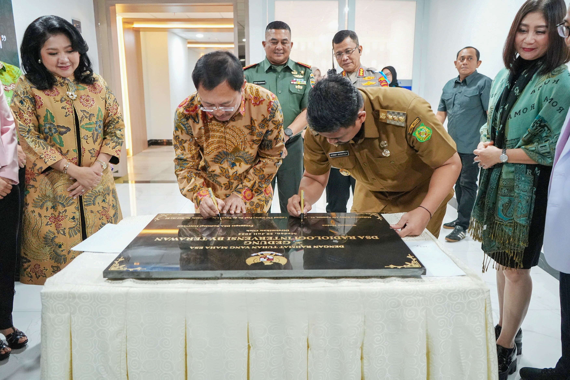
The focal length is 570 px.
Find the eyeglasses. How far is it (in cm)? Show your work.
Location: (221, 108)
Edges: (201, 110), (239, 104)
Size in pixels = √((239 − 201)² + (110 − 104)²) = 38 px
Real size ≈ 13.6 cm
Depth = focal length × real size ÷ size in pixels = 570 × 13.6 ÷ 38 = 204.0 cm
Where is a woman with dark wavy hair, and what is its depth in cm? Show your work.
Location: (63, 146)
Edges: (61, 18), (63, 266)
Size in pixels = √((63 − 61)² + (266 − 18)²) = 248 px
Real size ≈ 118.1 cm
Depth = focal length × real size ÷ size in pixels = 570 × 118.1 ÷ 248 = 271.4 cm
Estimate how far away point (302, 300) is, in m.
1.585
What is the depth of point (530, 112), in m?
2.097
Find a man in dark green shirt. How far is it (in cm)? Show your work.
Location: (465, 130)
Edges: (460, 239), (468, 46)
Size in pixels = √((468 − 460)² + (239 − 46)²) = 193 px
Real size ≈ 138.5 cm
Depth = focal length × real size ÷ size in pixels = 570 × 138.5 ÷ 193 = 409.0 cm
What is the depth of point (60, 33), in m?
2.530
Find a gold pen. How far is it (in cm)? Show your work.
Location: (215, 202)
Edges: (209, 187), (221, 222)
Size in pixels = √((221 − 209)² + (222 − 187)²) = 37 px
Real size ≈ 13.7 cm
Depth = focal length × real size ÷ size in pixels = 570 × 13.7 ÷ 37 = 211.1 cm
